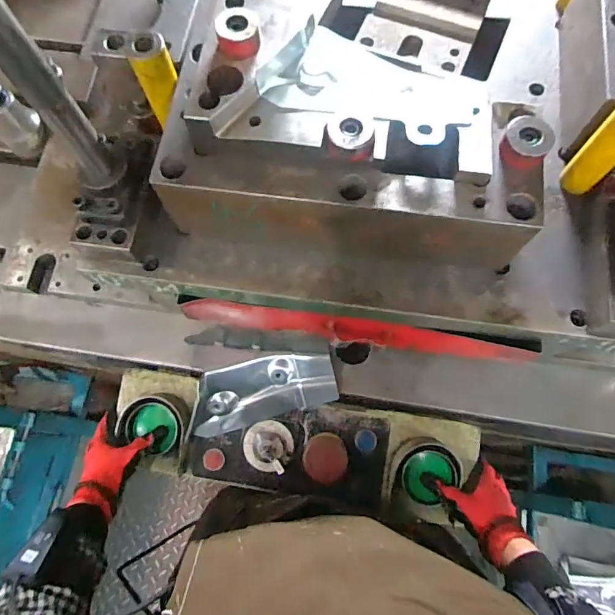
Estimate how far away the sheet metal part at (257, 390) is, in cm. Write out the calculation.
Edge pixels: (195, 410), (333, 371)
Real size ~ 19.2 cm
Size in pixels = sqrt((333 - 195)**2 + (410 - 371)**2) = 143 px
Focal length ~ 450 px
Distance = focal length * real size / size in pixels = 450 * 19.2 / 143 = 60.4 cm
